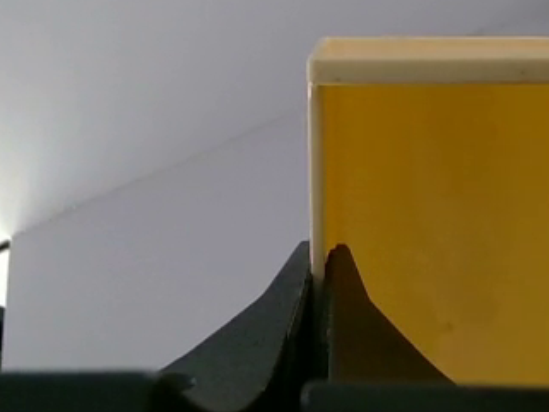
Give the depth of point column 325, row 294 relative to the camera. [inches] About 4.4 inches
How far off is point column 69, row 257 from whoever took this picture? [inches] About 34.8 inches
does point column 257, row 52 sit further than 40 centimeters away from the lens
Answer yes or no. Yes
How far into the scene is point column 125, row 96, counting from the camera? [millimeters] About 744 millimeters
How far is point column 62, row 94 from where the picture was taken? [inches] About 28.6 inches
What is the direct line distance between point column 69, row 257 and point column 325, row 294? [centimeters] About 81.6 centimeters
